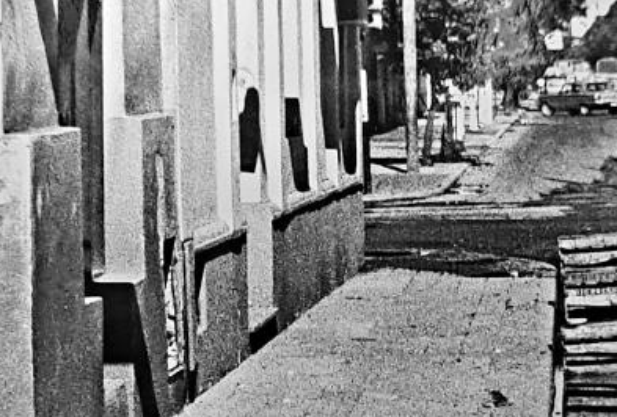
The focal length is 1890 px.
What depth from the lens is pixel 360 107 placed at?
87.0ft

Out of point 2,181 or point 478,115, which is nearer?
point 2,181

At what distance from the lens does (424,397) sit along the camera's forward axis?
12449mm

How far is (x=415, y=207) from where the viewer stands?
3394 centimetres

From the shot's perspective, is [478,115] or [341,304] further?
[478,115]

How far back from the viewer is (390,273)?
21.7 meters

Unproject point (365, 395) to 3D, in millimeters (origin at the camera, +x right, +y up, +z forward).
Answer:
(375, -1245, 12520)

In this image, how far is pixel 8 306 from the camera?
8120mm

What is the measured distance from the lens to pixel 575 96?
247 ft

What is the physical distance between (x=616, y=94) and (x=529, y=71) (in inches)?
616

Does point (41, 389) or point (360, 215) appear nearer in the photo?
point (41, 389)

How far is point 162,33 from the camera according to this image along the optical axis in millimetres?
11821

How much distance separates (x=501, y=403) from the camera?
479 inches

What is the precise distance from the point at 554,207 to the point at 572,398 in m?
21.7

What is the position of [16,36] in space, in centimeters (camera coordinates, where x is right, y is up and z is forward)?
(-132, 77, 862)

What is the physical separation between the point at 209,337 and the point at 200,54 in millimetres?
1932

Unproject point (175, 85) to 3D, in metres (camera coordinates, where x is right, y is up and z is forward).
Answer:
(-0.85, 0.78, 12.08)

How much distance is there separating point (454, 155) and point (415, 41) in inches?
335

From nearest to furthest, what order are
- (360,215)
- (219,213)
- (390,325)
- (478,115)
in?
1. (219,213)
2. (390,325)
3. (360,215)
4. (478,115)

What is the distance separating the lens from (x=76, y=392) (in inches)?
357

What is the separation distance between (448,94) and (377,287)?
94.1 ft

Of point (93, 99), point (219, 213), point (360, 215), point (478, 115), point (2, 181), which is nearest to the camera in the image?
point (2, 181)

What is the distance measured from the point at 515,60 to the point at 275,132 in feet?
121
